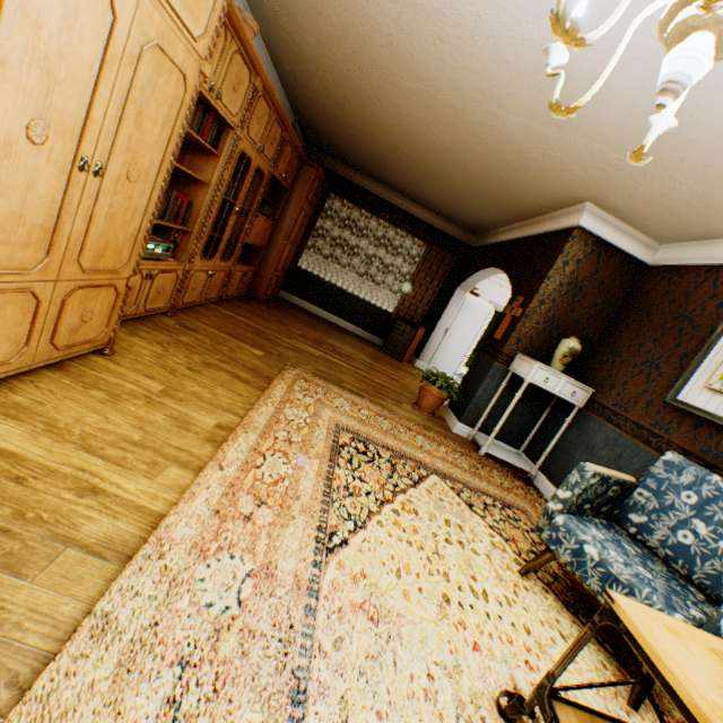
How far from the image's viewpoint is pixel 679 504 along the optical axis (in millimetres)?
2434

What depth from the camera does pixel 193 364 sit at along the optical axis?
3.14 metres

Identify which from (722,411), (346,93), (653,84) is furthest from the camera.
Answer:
(346,93)

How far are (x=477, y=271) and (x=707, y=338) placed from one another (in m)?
4.32

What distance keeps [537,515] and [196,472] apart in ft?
10.6

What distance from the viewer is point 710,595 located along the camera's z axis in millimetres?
2125

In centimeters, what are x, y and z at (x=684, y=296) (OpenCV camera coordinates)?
(338, -68, 378)

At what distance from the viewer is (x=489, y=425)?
16.3 ft

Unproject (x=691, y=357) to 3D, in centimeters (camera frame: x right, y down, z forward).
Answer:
(311, -4, 340)

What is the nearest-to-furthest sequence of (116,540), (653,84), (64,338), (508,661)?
(116,540) → (508,661) → (64,338) → (653,84)

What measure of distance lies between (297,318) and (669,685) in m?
6.75

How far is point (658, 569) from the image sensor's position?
2156mm

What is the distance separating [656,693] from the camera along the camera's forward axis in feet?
6.64

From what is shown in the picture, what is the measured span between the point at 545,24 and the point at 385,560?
336 centimetres

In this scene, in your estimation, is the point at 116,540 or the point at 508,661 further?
the point at 508,661

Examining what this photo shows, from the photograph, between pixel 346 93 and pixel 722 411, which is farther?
pixel 346 93

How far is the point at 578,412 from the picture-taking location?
442 cm

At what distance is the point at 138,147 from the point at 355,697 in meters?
2.76

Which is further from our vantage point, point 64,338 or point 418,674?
point 64,338

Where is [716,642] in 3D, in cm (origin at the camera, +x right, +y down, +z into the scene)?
(130, 102, 132)

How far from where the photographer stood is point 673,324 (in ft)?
12.3

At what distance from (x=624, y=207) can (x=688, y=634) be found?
403 cm

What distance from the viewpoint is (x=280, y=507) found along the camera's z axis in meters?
1.97
